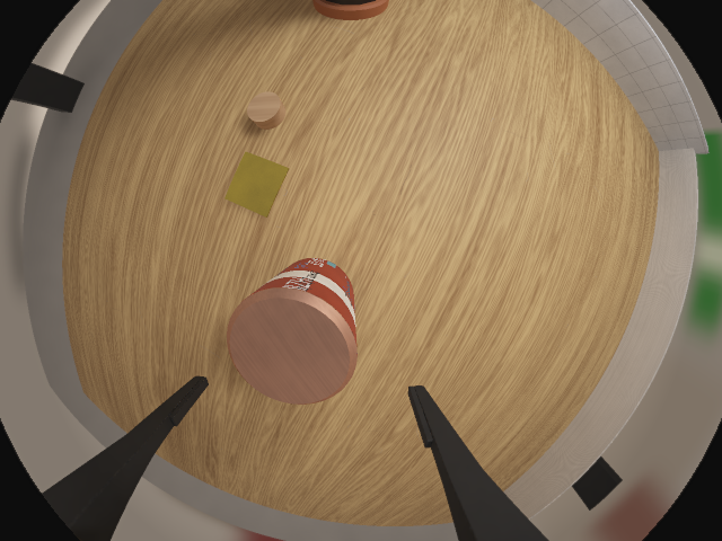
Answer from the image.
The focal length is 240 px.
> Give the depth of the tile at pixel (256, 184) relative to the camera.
The tile at pixel (256, 184) sits about 19.9 centimetres away.
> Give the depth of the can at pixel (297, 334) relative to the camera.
The can at pixel (297, 334) sits about 11.4 centimetres away.
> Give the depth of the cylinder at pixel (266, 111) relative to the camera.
The cylinder at pixel (266, 111) sits about 17.0 centimetres away.
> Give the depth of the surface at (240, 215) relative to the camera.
The surface at (240, 215) sits about 20.6 centimetres away.
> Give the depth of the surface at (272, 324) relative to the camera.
The surface at (272, 324) sits about 11.3 centimetres away.
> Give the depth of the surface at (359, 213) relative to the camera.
The surface at (359, 213) sits about 21.2 centimetres away.
